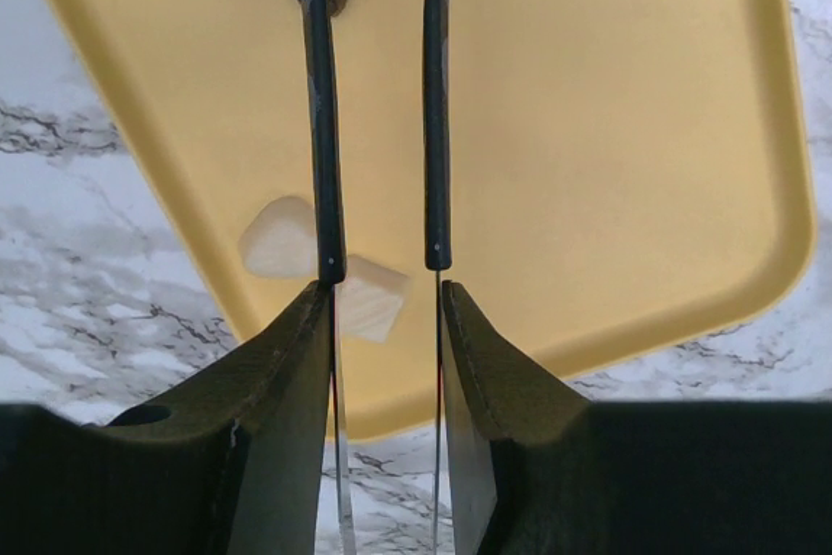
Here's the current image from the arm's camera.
You're trying to reach the yellow tray near x=635, y=206. Move left or right?
Answer: right
depth of the yellow tray near x=635, y=206
Answer: approximately 240 mm
